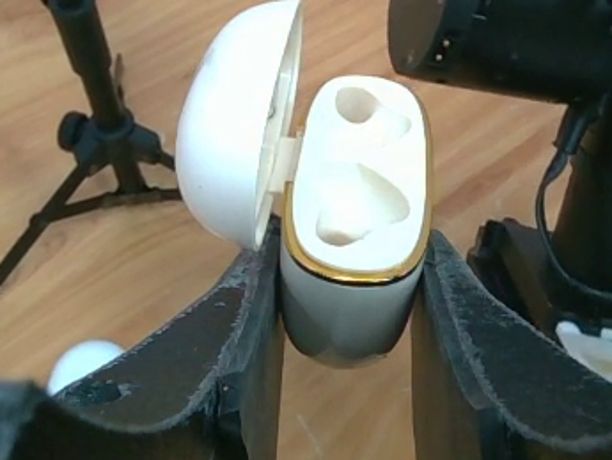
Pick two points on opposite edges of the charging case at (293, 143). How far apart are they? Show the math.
Actual size ≈ 4.8 cm
Endpoints: (214, 42), (412, 293)
Apparent size = √((412 − 214)² + (293 − 42)²) = 320 px
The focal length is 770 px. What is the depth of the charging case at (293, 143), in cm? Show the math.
Depth = focal length × actual size ÷ apparent size = 770 × 4.8 ÷ 320 = 11.6 cm
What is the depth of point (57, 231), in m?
0.430
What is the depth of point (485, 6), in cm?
18.3
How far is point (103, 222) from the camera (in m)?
0.435
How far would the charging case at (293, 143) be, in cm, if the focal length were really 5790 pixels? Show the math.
Depth = focal length × actual size ÷ apparent size = 5790 × 4.8 ÷ 320 = 86.8 cm
